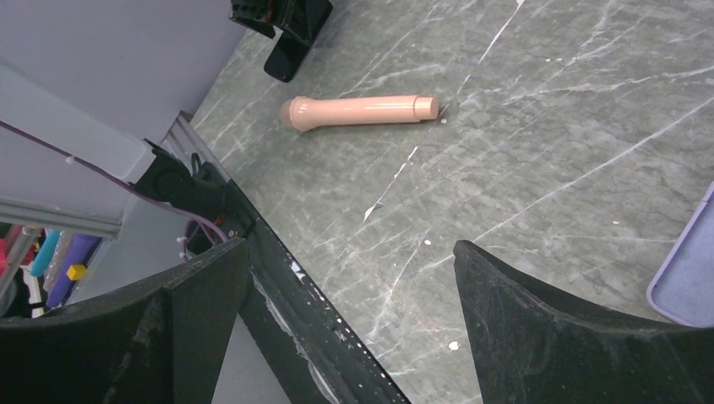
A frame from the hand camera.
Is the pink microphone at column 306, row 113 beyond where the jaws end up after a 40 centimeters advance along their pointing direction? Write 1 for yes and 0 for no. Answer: 0
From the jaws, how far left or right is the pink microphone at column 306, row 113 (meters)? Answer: Approximately 0.07 meters left.
